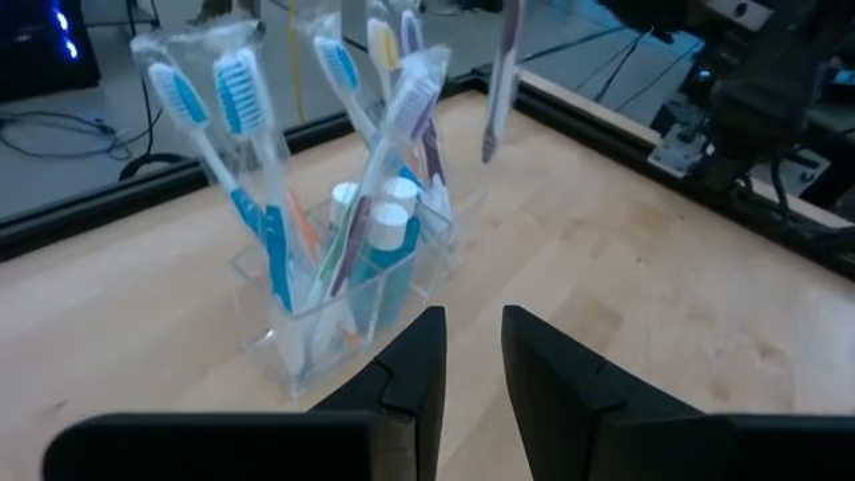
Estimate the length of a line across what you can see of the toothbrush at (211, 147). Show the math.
Actual span ≈ 8.3 cm
Endpoints: (156, 62), (263, 227)
Span in pixels = √((263 - 156)² + (227 - 62)²) = 197 px
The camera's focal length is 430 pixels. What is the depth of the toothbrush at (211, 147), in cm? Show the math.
Depth = focal length · actual span / span in pixels = 430 · 8.3 / 197 = 18.1 cm
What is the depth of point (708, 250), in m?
0.474
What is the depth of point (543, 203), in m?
0.474
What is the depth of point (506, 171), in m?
0.509
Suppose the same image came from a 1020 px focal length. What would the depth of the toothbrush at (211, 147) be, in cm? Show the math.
Depth = focal length · actual span / span in pixels = 1020 · 8.3 / 197 = 43.0 cm
